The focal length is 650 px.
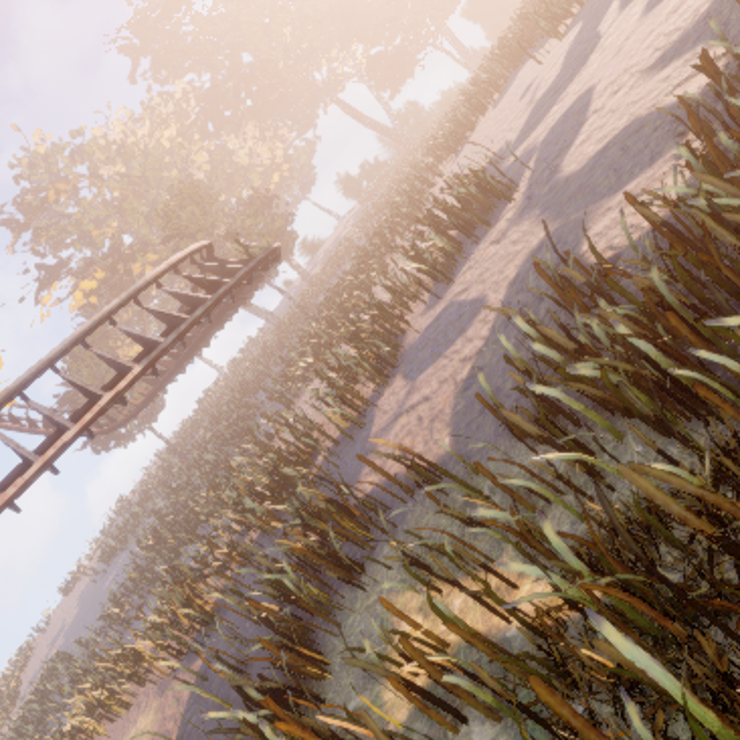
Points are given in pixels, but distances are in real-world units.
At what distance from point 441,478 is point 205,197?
3575 centimetres

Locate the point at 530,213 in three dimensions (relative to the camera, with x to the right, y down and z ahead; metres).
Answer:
(2.97, -2.95, 12.14)

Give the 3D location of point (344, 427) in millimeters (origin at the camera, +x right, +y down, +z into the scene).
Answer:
(-635, 1335, 15320)

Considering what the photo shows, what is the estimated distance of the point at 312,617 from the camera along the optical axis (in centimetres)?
966

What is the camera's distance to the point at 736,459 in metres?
4.70

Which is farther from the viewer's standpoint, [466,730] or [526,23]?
[526,23]

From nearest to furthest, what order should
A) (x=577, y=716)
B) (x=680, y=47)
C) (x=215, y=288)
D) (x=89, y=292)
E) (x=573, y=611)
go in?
(x=577, y=716), (x=573, y=611), (x=680, y=47), (x=215, y=288), (x=89, y=292)

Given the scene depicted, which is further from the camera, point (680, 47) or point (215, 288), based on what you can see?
point (215, 288)

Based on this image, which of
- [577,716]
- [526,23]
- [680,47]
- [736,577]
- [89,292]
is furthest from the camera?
[89,292]

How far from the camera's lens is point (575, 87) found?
587 inches

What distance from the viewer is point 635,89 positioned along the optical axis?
1137 cm

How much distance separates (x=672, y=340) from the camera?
640cm

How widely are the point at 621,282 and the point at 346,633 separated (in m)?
5.74

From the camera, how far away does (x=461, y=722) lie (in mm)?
5611

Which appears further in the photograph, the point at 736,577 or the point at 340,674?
the point at 340,674

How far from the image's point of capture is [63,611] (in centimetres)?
5434

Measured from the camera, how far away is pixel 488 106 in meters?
27.9

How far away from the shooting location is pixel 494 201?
50.6ft

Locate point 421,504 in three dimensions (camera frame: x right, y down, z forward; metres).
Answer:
(0.65, 1.73, 8.52)

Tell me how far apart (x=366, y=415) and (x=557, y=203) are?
5.79m

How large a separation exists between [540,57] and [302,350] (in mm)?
15598

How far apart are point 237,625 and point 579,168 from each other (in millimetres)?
10911

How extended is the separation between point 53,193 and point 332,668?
48132mm
